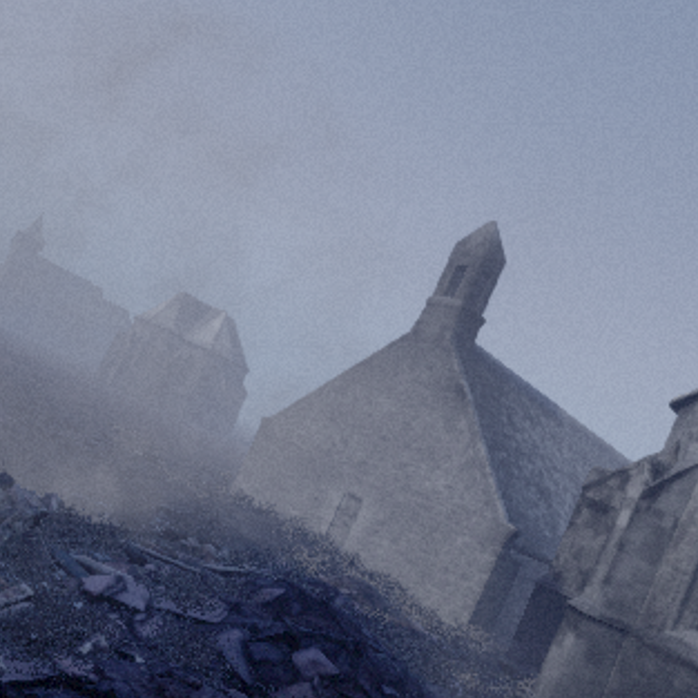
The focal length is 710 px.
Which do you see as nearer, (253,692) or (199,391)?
(253,692)

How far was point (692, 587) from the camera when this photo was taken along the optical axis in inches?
501

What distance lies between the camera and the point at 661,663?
12183 millimetres

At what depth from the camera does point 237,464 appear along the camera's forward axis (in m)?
44.8

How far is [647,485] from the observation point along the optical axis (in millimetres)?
13095

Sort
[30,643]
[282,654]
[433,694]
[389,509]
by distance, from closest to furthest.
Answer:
[30,643] → [282,654] → [433,694] → [389,509]

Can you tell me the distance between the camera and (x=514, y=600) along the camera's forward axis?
20569mm

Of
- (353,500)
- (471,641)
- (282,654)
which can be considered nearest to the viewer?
(282,654)

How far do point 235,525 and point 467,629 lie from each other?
24.7 feet

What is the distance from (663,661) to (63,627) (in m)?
10.5

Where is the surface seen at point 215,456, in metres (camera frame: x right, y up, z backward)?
(-8.09, -6.90, -43.96)

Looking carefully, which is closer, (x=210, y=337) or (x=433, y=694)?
(x=433, y=694)

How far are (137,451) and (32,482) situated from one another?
43.6ft

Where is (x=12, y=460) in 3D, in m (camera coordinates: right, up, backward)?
(-6.76, -2.38, -14.77)

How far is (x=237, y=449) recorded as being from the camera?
63367mm

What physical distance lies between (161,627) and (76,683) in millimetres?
2687

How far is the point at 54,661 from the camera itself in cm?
642

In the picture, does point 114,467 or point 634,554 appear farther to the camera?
point 114,467

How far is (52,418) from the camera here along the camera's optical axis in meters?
25.5

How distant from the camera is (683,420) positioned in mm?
15375

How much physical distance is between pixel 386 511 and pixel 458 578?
4145 mm

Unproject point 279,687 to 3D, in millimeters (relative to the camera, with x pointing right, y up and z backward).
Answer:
(-799, -4002, -7965)

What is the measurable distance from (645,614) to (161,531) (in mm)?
9839
